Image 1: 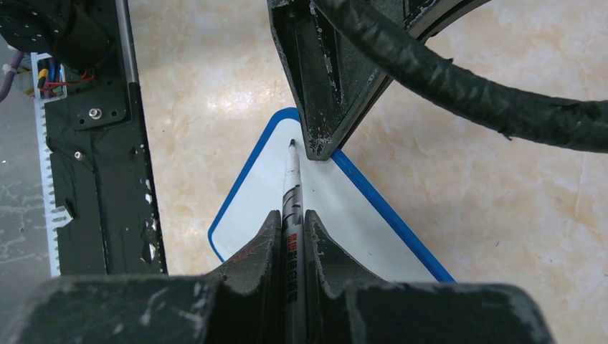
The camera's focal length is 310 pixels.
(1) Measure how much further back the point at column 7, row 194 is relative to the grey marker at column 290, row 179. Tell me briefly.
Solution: 20.7 centimeters farther.
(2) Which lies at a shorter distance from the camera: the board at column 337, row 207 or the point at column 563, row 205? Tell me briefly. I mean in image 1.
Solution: The board at column 337, row 207 sits closer.
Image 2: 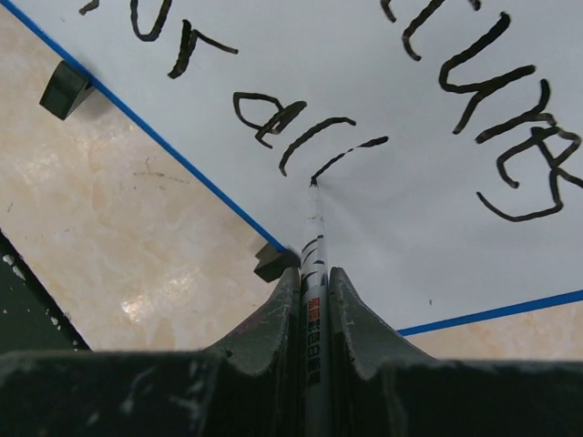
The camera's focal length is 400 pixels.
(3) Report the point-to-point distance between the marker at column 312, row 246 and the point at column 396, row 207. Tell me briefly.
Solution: It's about 5.0 centimeters.
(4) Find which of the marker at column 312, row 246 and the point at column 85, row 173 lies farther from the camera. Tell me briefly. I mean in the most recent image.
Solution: My answer is the point at column 85, row 173.
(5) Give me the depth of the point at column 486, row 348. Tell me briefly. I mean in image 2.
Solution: That's 30.9 centimeters.
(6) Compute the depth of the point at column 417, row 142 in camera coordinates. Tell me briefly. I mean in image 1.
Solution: Maybe 34.9 centimeters.
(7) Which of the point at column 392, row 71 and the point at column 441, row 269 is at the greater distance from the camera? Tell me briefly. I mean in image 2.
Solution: I'd go with the point at column 441, row 269.
